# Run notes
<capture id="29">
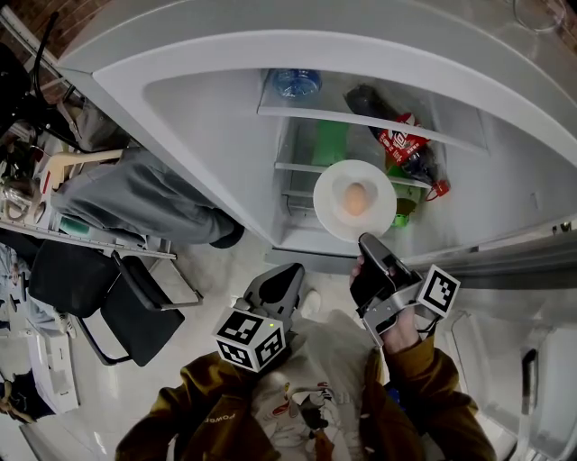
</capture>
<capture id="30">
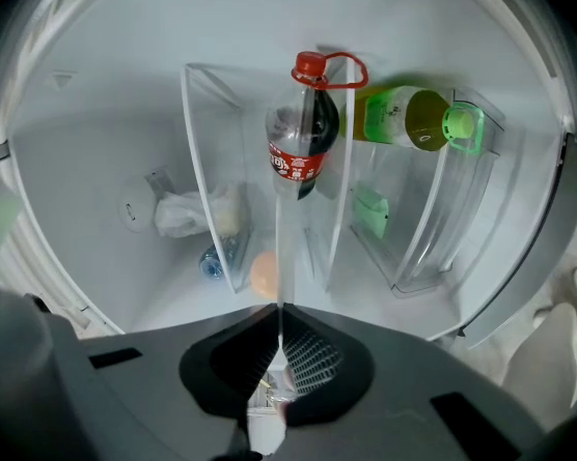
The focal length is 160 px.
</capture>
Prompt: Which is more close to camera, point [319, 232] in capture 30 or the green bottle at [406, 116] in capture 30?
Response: green bottle at [406, 116] in capture 30

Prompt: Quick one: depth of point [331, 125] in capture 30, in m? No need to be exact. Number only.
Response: 0.18

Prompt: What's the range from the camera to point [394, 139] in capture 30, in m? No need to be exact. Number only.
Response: 0.18

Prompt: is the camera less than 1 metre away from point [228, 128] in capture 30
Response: Yes

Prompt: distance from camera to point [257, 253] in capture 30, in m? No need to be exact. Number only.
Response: 0.45

